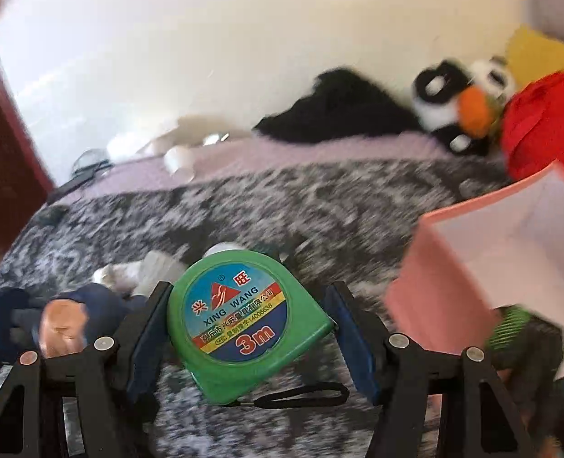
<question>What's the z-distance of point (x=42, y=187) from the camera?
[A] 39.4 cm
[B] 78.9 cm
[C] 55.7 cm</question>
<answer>[B] 78.9 cm</answer>
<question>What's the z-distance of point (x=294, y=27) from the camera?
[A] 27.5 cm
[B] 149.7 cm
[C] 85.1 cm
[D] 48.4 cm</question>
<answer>[D] 48.4 cm</answer>
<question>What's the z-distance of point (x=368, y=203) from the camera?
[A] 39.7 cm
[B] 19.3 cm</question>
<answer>[A] 39.7 cm</answer>
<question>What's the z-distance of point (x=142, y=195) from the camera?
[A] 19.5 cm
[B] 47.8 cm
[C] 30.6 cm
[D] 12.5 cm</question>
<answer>[B] 47.8 cm</answer>
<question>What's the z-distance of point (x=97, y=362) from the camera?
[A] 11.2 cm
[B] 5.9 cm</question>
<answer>[B] 5.9 cm</answer>
